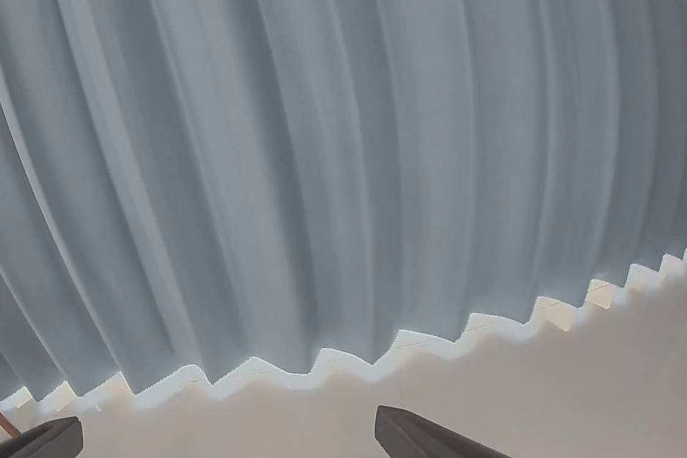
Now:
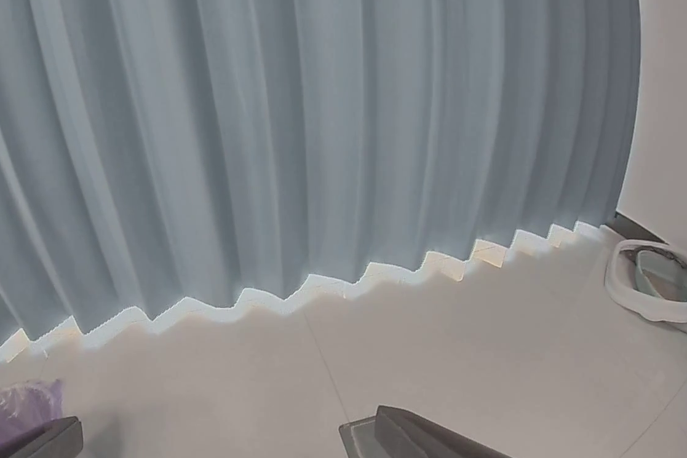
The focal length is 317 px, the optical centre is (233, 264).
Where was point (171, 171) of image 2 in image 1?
[237, 212]
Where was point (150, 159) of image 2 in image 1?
[211, 197]
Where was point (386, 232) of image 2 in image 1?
[492, 277]
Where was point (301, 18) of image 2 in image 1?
[392, 12]
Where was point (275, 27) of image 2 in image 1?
[361, 25]
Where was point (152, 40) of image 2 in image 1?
[206, 49]
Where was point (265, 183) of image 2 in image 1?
[354, 224]
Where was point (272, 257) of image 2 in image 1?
[361, 313]
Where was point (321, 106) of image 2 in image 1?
[423, 124]
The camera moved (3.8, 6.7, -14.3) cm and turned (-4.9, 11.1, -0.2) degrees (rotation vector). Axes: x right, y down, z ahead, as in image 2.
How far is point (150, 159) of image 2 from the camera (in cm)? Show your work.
In image 1: (211, 197)
Lens distortion: small
Without the rotation = (211, 197) rotated by (4.9, -11.1, 0.2) degrees = (147, 165)
Disparity in y = 165 - 159 = 6 px, too small to triangulate
Depth by eye: about 72.7 cm
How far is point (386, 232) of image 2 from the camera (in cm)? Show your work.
In image 1: (492, 277)
Lens distortion: too large to triangulate
Depth by eye: about 85.4 cm
